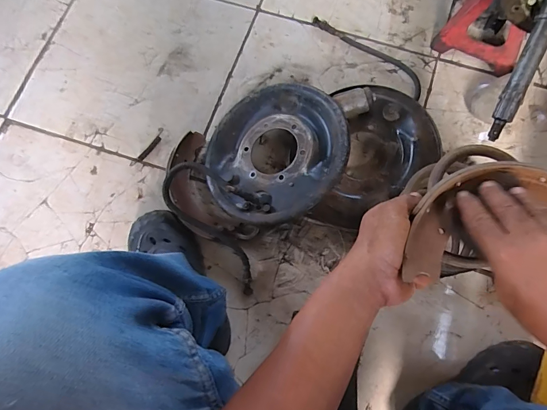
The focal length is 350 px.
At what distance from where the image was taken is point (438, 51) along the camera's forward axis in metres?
0.714

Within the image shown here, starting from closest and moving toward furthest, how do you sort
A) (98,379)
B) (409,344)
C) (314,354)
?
(98,379) → (314,354) → (409,344)

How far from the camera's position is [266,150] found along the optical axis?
70.2 centimetres

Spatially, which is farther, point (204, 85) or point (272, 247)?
point (204, 85)

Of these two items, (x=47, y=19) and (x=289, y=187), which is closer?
(x=289, y=187)

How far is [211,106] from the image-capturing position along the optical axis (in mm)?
737

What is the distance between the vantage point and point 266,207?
602 mm

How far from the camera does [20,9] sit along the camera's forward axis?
31.18 inches

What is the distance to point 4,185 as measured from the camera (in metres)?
0.735

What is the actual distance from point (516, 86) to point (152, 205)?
635 mm

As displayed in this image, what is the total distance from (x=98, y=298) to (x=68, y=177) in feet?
1.934

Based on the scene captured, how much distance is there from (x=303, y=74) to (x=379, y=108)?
0.188 meters

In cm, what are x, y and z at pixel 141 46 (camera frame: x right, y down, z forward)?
(-27.3, -33.1, 76.8)

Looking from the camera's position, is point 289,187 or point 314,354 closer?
point 314,354

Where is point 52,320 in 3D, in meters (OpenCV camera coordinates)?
(-0.115, 0.060, 0.197)

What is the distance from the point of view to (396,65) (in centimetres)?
71.2

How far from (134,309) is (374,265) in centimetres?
18.6

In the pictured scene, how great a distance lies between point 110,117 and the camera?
74.7cm

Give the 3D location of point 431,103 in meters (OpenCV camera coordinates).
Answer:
(0.321, -0.207, 0.688)

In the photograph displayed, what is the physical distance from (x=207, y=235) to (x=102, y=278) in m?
0.394

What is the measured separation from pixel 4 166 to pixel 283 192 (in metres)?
0.560

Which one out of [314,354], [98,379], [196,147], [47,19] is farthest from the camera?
[47,19]

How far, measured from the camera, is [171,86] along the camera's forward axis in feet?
2.478
